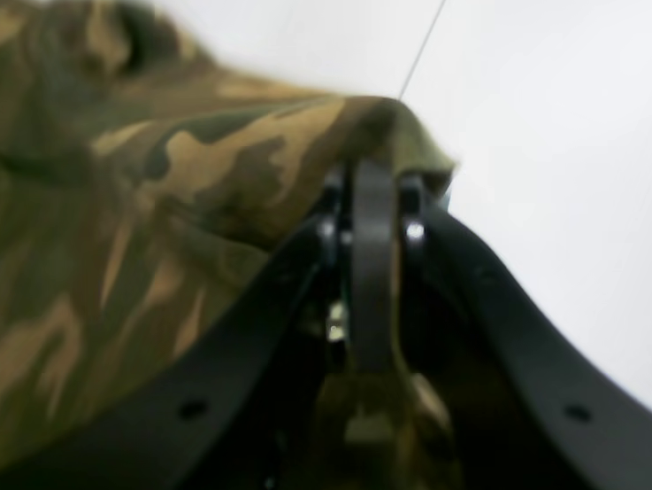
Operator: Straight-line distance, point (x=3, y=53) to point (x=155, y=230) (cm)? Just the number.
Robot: 10.8
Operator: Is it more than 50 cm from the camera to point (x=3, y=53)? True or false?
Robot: false
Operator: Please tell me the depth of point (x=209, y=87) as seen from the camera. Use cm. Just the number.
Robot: 20.1
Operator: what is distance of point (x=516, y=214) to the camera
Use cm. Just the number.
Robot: 19.7
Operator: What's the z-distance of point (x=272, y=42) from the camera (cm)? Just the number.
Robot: 23.2
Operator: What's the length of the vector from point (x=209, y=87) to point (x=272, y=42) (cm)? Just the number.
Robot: 5.0
